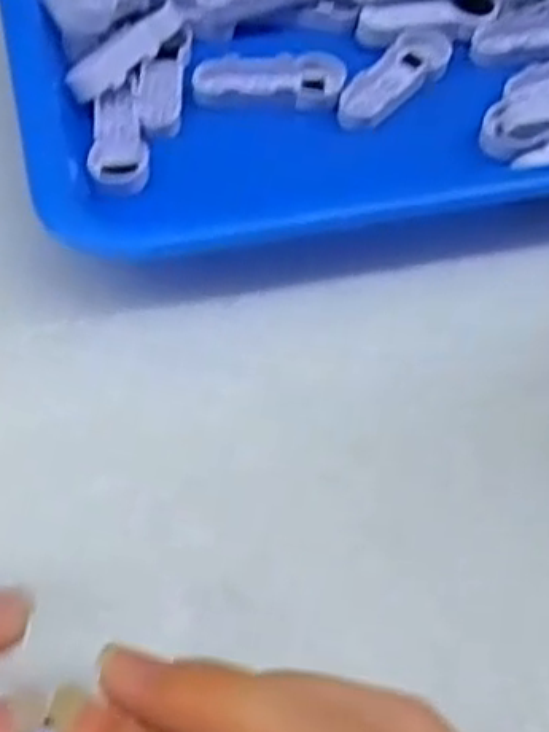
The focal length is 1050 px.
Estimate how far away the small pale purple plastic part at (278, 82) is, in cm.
35.9
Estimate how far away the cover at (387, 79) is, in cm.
36.4
